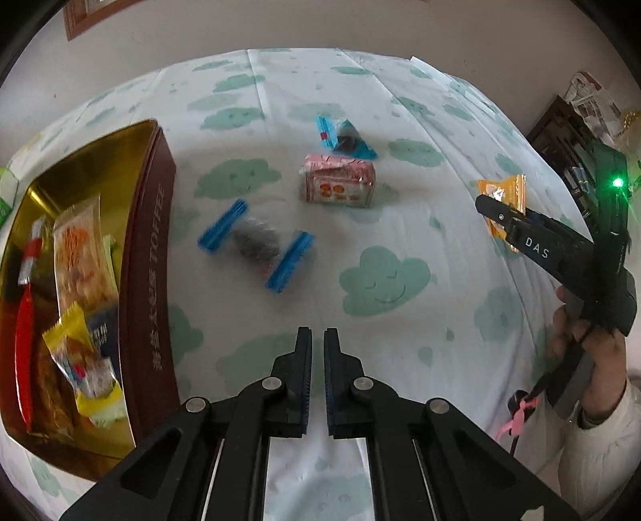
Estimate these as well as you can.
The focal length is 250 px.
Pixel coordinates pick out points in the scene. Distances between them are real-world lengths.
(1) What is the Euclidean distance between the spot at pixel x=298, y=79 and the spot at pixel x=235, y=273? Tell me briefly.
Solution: Estimated: 11.1 inches.
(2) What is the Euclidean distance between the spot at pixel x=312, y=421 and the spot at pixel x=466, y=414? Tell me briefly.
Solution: Estimated: 4.2 inches.
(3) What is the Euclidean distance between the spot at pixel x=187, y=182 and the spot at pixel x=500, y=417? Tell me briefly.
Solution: Estimated: 12.3 inches.
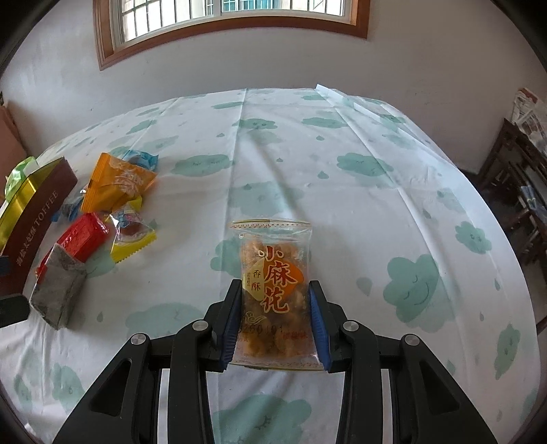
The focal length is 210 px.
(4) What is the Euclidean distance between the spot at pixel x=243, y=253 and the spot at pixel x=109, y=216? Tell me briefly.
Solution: Estimated: 5.1 inches.
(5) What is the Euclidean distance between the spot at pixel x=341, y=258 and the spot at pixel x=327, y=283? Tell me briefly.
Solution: Estimated: 0.9 inches.
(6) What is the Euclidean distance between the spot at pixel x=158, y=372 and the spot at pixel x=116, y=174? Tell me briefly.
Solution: Estimated: 6.7 inches.
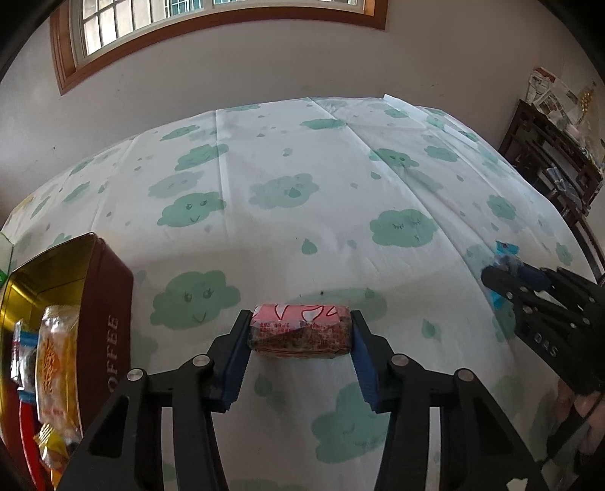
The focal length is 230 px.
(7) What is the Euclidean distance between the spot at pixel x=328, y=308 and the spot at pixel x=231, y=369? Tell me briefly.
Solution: Estimated: 2.1 inches.
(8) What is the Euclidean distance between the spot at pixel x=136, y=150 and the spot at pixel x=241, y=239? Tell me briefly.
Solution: Estimated: 11.4 inches.
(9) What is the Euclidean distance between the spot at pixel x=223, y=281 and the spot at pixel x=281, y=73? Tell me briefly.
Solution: Estimated: 40.5 inches.
